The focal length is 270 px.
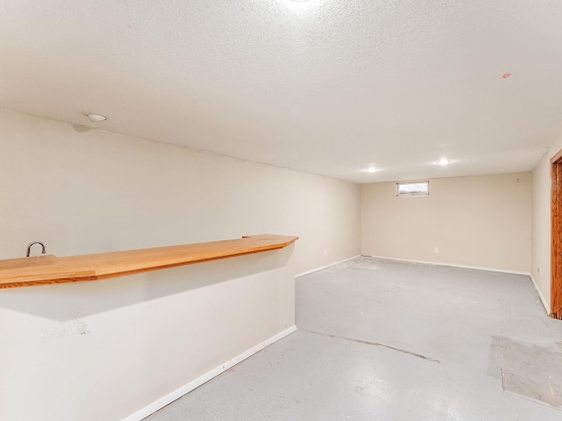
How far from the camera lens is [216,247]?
222cm

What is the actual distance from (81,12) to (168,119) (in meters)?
1.31

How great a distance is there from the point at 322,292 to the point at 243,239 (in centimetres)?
214

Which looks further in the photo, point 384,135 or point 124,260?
point 384,135

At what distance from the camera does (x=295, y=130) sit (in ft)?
8.94

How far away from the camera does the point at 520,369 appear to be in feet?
7.02

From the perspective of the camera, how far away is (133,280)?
1.76m

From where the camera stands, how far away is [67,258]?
1.77 meters

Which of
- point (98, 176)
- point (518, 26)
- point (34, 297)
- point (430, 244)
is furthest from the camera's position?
point (430, 244)

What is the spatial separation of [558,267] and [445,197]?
332 centimetres

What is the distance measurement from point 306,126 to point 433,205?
5.11 metres

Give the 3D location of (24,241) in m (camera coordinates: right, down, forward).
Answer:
(-2.09, 0.25, 2.35)

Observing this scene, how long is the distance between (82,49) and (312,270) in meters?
5.02

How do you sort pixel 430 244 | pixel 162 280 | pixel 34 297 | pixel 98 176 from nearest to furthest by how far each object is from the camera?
pixel 34 297
pixel 162 280
pixel 98 176
pixel 430 244

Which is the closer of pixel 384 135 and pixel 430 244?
pixel 384 135

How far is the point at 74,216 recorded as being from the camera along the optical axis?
261 cm

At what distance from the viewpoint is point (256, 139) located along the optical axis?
3.08 meters

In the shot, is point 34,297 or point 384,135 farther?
point 384,135

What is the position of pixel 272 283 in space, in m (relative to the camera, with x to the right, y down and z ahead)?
(-0.08, 0.72, 2.70)

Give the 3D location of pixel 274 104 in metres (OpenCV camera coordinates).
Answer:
(-0.05, -0.80, 2.09)

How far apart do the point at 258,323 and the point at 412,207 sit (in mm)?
5508

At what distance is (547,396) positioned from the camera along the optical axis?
1812 mm

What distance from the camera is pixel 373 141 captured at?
308 cm
